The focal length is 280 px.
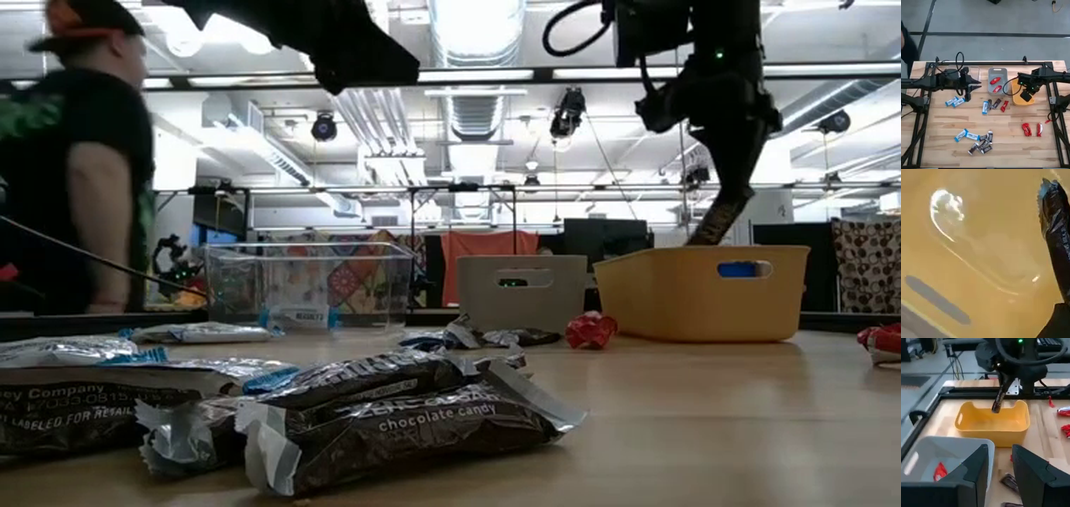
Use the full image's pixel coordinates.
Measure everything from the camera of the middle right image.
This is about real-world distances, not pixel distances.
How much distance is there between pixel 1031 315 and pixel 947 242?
0.086m

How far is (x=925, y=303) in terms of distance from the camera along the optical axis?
0.565 feet

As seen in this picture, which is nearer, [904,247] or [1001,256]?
[904,247]

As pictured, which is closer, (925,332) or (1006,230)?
(1006,230)

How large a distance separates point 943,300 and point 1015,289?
0.072m

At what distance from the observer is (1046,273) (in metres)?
0.234

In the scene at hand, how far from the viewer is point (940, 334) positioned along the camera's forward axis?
0.259 metres

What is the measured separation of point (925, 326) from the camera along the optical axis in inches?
10.17

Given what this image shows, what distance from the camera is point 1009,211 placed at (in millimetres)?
226

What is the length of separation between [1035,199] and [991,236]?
45 millimetres

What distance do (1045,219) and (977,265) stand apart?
0.122 meters

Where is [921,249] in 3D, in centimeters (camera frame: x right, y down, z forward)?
(-4.2, -0.3, 21.5)

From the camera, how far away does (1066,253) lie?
0.345 feet

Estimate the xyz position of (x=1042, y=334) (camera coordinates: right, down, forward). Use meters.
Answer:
(0.015, 0.022, 0.077)

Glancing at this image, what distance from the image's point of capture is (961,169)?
22.2cm

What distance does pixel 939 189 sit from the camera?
0.744ft

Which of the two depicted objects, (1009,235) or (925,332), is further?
(925,332)
